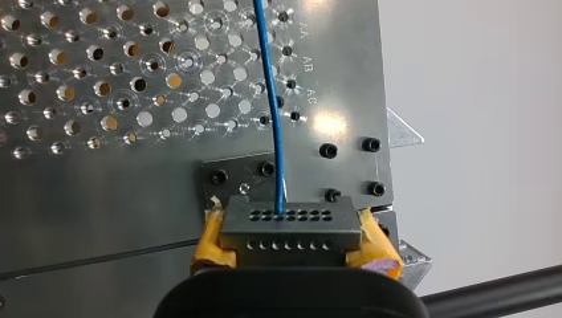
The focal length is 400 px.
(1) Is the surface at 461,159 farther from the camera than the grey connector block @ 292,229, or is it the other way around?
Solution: The surface at 461,159 sits farther back.
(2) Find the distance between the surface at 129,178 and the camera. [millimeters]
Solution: That's 240 mm.
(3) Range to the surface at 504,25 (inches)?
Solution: 11.8 in from the camera.
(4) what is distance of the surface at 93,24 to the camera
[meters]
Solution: 0.225 m, roughly.
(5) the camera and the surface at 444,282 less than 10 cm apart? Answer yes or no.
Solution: No.
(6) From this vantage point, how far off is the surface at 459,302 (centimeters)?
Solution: I'd estimate 33.5 cm.
